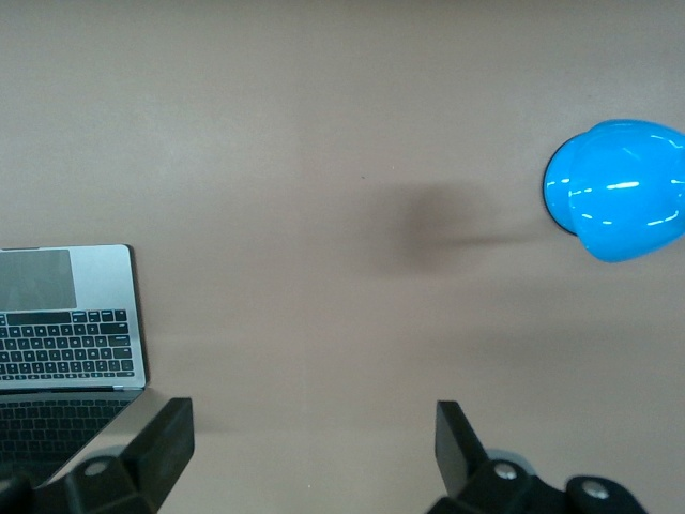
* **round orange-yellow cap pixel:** not visible
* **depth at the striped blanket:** not in the image
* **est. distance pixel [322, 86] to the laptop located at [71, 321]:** 0.48 m
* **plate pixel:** no plate in view
